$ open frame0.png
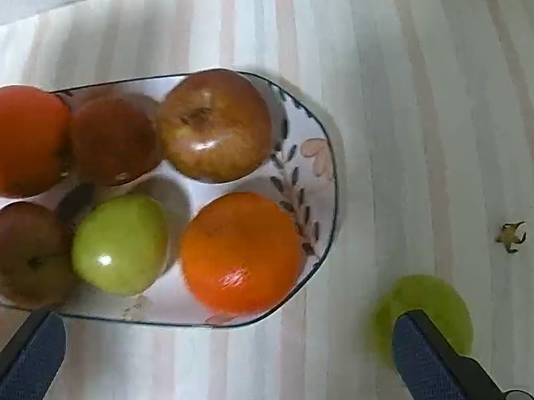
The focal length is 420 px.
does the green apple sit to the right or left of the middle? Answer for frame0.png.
left
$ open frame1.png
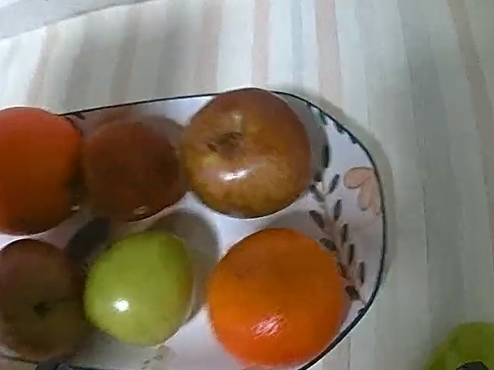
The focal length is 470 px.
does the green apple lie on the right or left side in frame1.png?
left
